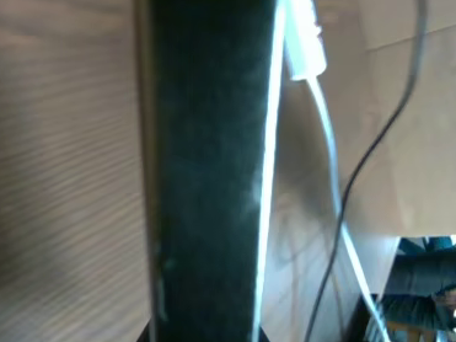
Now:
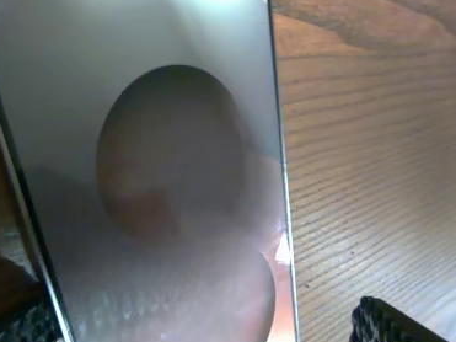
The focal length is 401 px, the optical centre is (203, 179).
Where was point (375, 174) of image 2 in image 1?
[101, 137]
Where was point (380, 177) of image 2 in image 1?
[108, 139]
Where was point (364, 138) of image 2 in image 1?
[76, 109]
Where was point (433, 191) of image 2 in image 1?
hidden
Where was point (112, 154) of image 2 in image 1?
out of view
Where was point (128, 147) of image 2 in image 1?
out of view
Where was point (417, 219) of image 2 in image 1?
hidden
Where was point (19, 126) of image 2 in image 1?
out of view
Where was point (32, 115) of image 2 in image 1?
out of view
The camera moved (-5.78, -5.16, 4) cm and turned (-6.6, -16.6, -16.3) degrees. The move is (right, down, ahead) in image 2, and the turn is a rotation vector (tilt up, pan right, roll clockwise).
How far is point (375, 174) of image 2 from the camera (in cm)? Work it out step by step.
Same point in image 1: (101, 137)
Lens distortion: small
Corrected for the turn = (101, 137) rotated by (6.6, 16.6, 16.3) degrees = (239, 81)
Shift in x = 239 - 375 = -136 px
Pixels from centre = 239 - 203 = 36 px
Depth = (focal length · move right - pixels from centre · move ahead) / shift = (401 · (-5.78) - 36 · 4) / (-136) = (-2317.78 - 144) / (-136) = -2461.78 / (-136) = 18.1 cm
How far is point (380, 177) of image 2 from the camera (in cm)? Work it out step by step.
Same point in image 1: (108, 139)
Lens distortion: small
Corrected for the turn = (108, 139) rotated by (6.6, 16.6, 16.3) degrees = (245, 84)
Shift in x = 245 - 380 = -135 px
Pixels from centre = 245 - 203 = 42 px
Depth = (focal length · move right - pixels from centre · move ahead) / shift = (401 · (-5.78) - 42 · 4) / (-135) = (-2317.78 - 168) / (-135) = -2485.78 / (-135) = 18.4 cm
